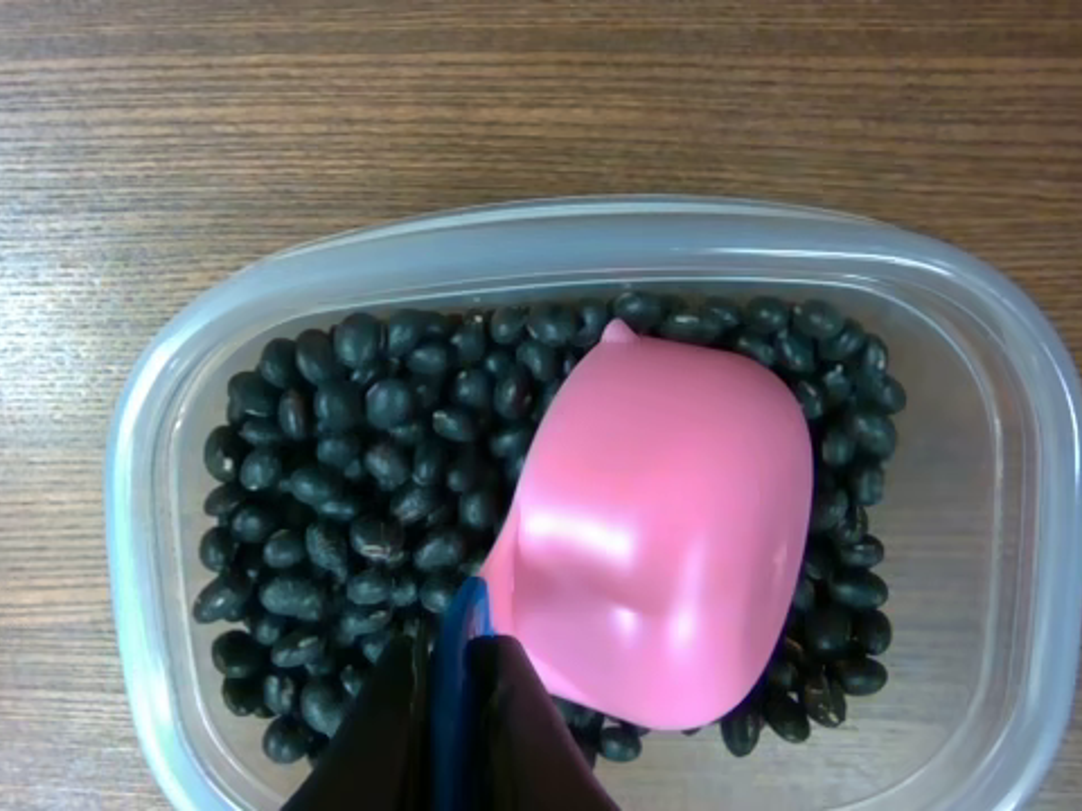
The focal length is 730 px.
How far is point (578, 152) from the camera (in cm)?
18.0
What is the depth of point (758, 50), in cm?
17.4
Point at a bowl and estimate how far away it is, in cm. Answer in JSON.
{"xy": [413, 257], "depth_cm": 11.7}
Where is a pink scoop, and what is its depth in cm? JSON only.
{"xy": [639, 573], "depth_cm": 12.1}
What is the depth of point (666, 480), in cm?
12.2
